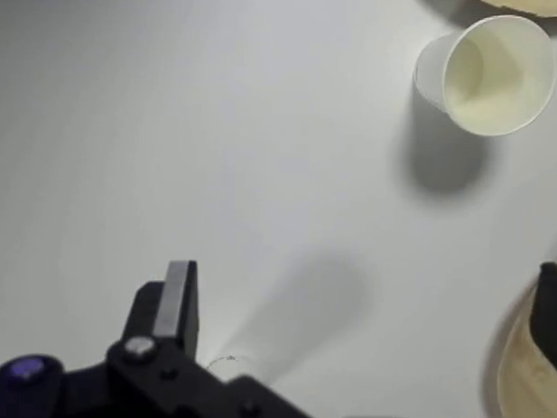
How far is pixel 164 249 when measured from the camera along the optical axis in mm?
525

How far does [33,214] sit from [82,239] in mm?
42

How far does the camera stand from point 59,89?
1.573ft

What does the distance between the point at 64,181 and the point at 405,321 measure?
1.005ft

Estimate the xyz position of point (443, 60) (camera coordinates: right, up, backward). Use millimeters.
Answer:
(107, 97, -436)

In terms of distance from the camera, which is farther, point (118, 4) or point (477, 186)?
point (477, 186)

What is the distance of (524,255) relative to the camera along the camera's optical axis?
571 mm

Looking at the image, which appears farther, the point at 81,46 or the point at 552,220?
the point at 552,220

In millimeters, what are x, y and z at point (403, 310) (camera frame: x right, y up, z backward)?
(106, -87, -568)

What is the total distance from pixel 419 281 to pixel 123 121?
0.909 ft

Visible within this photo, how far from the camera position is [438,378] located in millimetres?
593

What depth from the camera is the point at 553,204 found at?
562 millimetres

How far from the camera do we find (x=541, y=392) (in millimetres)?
600

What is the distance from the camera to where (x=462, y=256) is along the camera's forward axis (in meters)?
0.563

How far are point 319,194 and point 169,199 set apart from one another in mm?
119

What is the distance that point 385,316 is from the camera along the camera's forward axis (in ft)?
1.865
